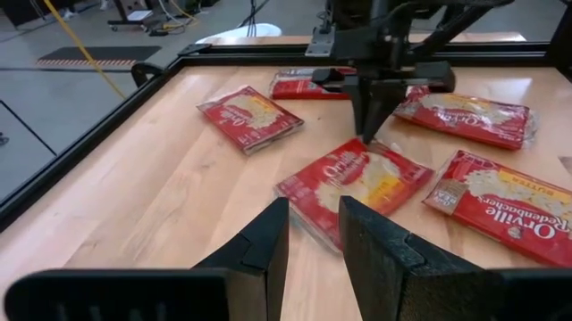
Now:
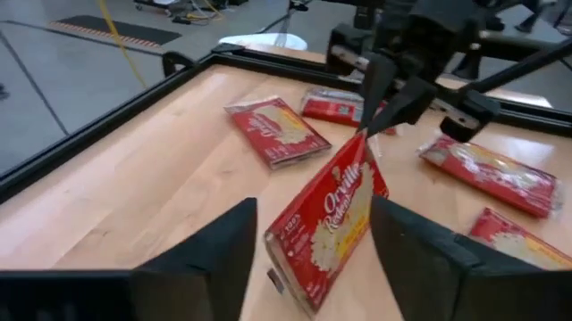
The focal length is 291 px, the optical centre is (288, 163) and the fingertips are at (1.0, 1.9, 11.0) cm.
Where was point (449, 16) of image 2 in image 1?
out of view
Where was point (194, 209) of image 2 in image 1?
[176, 205]
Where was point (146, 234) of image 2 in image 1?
[133, 238]
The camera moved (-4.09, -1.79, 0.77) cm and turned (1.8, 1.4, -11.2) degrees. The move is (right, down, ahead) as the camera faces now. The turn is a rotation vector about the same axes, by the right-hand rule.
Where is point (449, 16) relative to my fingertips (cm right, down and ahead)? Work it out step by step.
Match in image 1: out of view, so can't triangulate
Estimated depth ≈ 25.1 cm
Right of the camera ≈ 14.1 cm
Down from the camera ≈ -12.9 cm
From the fingertips = (right, down, depth) - fingertips = (14.1, -12.9, 25.1) - (1.0, 1.9, 11.0) = (13.1, -14.8, 14.1) cm
Between the fingers? no
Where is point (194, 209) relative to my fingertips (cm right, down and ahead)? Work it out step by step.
Match in image 1: (176, 205)
Lens distortion: small
Corrected for the turn = (176, 205) rotated by (-1.8, -1.4, 11.2) degrees = (160, 191)
Parallax in x = 160 - 194 = -34 px
Pixels from centre = 160 - 288 = -128 px
Depth = (focal length * move right - pixels from centre * move ahead) / parallax = (291 * (-4.09) - (-128) * 0.77) / (-34) = (-1190.19 - (-98.56)) / (-34) = -1091.63 / (-34) = 32.1 cm
Right of the camera = (x - centre x) * depth / focal length = (194 - 288) * 32.1 / 291 = -10.4 cm
Down from the camera = (y - centre y) * depth / focal length = (209 - 163) * 32.1 / 291 = 5.1 cm
From the fingertips = (right, down, depth) - fingertips = (-10.4, 5.1, 32.1) - (1.0, 1.9, 11.0) = (-11.4, 3.2, 21.1) cm
Between the fingers? no
